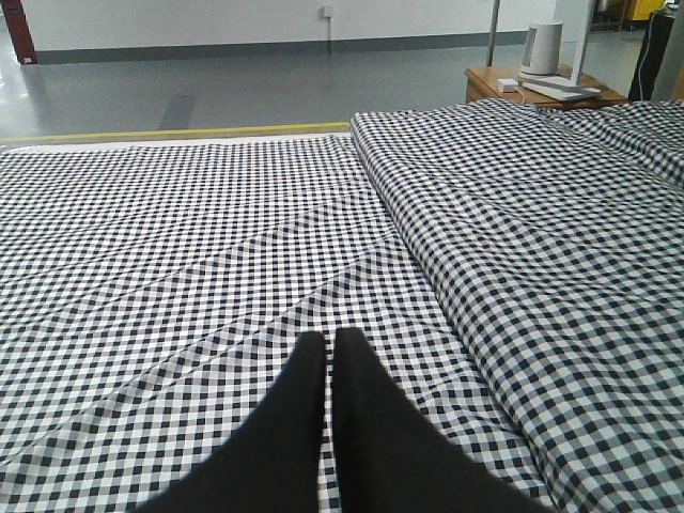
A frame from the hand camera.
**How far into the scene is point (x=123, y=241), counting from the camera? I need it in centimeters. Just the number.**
100.7

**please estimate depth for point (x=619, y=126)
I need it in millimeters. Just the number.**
1335

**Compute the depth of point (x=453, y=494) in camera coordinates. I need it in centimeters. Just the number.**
6.1

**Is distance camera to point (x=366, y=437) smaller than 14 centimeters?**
yes

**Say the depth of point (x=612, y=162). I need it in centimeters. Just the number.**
103.5

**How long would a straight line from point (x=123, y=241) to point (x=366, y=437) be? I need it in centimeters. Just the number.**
101.6

